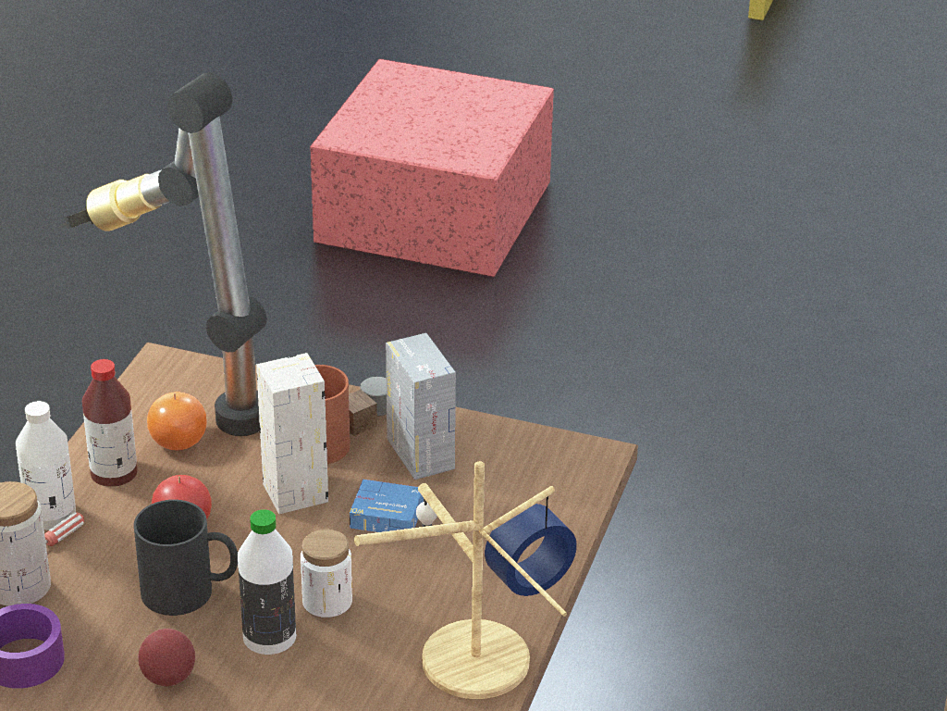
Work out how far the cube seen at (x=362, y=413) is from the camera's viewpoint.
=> Looks like 9.6 feet.
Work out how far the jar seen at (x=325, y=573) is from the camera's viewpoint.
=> Looks like 8.5 feet.
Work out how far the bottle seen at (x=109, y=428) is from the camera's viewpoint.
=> Looks like 9.2 feet.
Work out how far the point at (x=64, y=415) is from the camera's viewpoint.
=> Looks like 13.3 feet.
